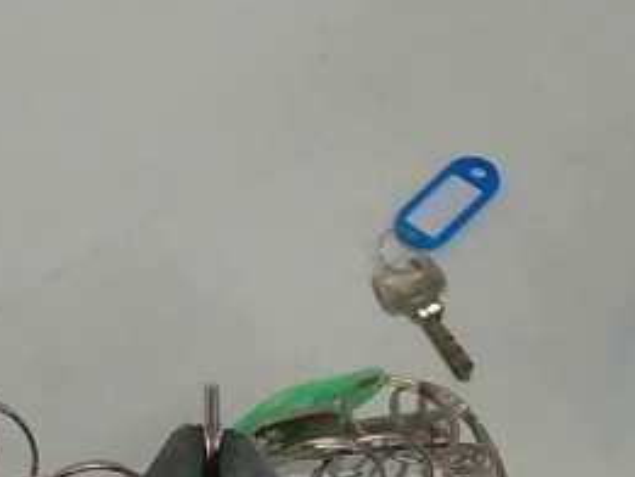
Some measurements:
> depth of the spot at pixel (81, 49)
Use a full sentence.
As far as I can tell, the spot at pixel (81, 49) is 0.427 meters from the camera.
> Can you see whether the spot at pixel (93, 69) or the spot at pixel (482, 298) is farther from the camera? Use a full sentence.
Of the spot at pixel (93, 69) and the spot at pixel (482, 298), the one with the larger depth is the spot at pixel (93, 69).
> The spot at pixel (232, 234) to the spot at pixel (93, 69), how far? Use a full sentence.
The distance separating the spot at pixel (232, 234) and the spot at pixel (93, 69) is roughly 0.108 meters.
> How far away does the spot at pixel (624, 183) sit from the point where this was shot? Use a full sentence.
Along the camera's viewing axis, the spot at pixel (624, 183) is 0.375 meters out.
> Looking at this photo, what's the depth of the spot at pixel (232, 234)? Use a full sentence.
From the viewpoint of this photo, the spot at pixel (232, 234) is 0.374 meters away.
